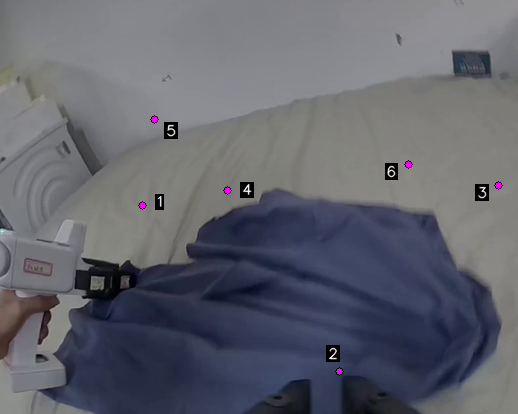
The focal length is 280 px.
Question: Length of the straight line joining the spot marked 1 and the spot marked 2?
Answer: Around 564 millimeters, point to point.

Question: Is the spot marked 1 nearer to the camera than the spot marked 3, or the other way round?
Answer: the spot marked 3

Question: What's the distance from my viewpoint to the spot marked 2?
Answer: Around 185 millimeters.

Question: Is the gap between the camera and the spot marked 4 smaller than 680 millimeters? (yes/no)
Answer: yes

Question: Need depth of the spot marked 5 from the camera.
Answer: Somewhere near 1325 millimeters.

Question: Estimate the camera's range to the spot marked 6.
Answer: Its depth is about 409 millimeters.

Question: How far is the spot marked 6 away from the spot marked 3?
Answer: Looks like 149 millimeters.

